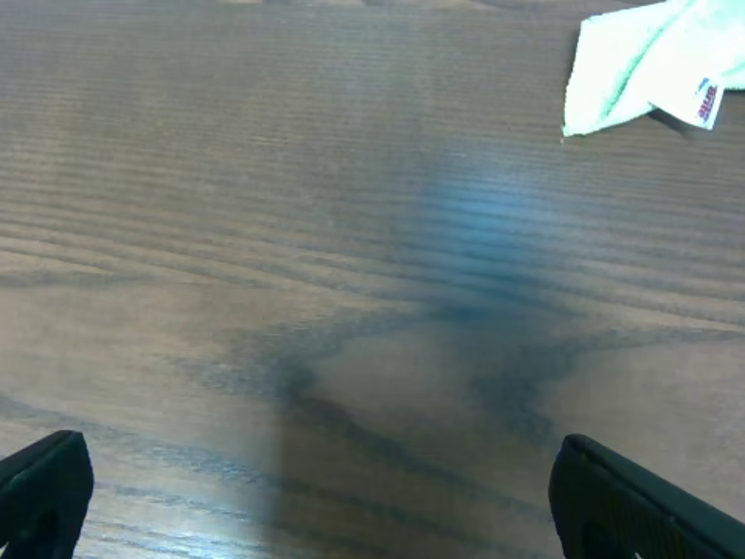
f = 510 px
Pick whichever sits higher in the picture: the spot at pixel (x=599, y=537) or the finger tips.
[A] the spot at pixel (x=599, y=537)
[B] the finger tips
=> [B] the finger tips
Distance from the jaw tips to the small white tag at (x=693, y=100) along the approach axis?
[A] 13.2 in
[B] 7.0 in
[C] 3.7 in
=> [B] 7.0 in
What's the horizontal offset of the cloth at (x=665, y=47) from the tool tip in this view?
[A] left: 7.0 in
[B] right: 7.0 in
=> [B] right: 7.0 in
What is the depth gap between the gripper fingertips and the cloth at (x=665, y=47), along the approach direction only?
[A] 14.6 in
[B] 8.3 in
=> [B] 8.3 in
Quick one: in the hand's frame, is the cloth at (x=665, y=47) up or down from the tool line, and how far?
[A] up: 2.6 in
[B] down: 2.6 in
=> [A] up: 2.6 in
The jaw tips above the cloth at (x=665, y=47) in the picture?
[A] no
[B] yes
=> [A] no
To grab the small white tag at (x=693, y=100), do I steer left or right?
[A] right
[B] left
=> [A] right
